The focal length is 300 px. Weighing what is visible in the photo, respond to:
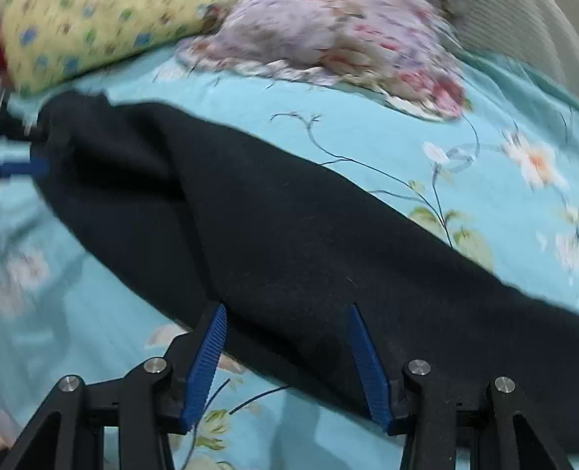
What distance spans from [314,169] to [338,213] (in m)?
0.040

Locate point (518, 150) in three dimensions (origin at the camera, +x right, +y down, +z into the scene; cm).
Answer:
(31.3, -11.5, 31.8)

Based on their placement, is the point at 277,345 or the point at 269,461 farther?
the point at 277,345

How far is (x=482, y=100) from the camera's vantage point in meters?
0.367

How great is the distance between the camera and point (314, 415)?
0.469 feet

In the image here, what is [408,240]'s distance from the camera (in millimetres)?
188

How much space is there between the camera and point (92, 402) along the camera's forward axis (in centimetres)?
6.2

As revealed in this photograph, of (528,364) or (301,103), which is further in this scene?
(301,103)

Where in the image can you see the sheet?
(560,181)

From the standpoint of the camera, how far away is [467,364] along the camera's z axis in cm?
15.0

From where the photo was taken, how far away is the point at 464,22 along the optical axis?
14.11 inches

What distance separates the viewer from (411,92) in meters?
0.368

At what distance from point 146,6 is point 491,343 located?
2.152 feet

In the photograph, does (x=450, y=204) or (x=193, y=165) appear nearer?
(x=193, y=165)

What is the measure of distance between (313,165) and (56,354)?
0.226 meters

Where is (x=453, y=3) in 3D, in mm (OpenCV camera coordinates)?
(276, -385, 341)

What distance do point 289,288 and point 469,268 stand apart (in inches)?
4.94

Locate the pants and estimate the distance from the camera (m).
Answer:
(289, 226), 0.185 m

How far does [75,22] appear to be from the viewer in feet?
1.041
